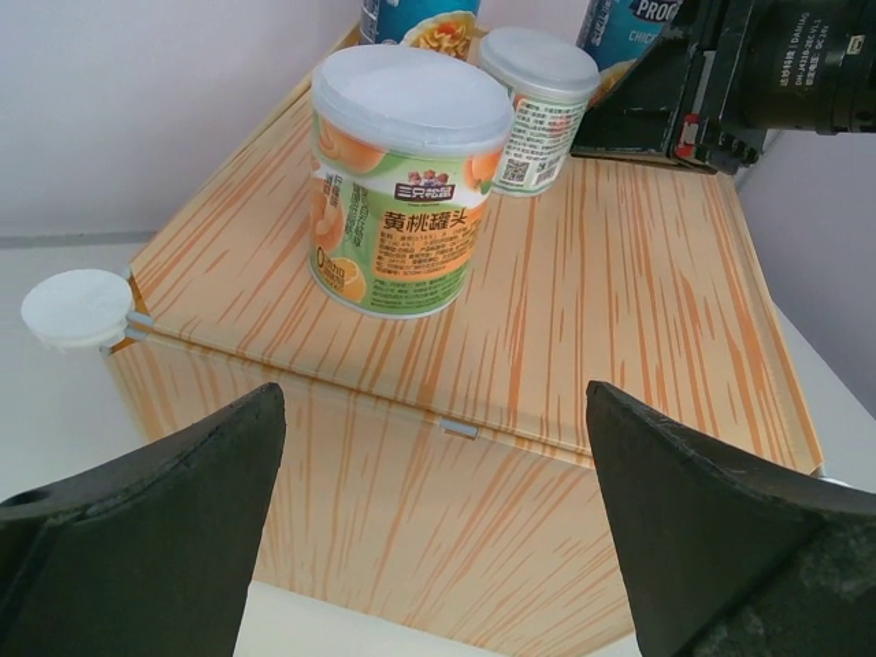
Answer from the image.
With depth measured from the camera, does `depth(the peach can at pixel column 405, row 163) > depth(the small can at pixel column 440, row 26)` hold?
no

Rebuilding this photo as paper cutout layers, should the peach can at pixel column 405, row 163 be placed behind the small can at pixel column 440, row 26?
no

